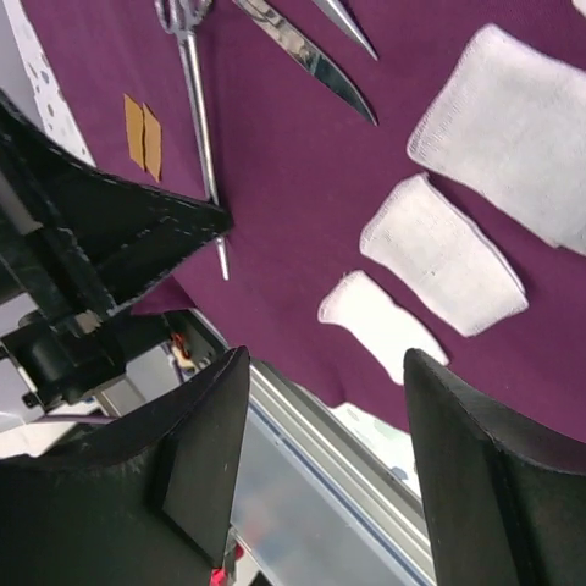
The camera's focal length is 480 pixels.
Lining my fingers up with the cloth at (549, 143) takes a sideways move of 7.0 centimetres right.
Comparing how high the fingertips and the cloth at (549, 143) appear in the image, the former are lower.
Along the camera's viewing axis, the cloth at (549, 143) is 15.0 centimetres out.
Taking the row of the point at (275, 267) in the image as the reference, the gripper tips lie below it.
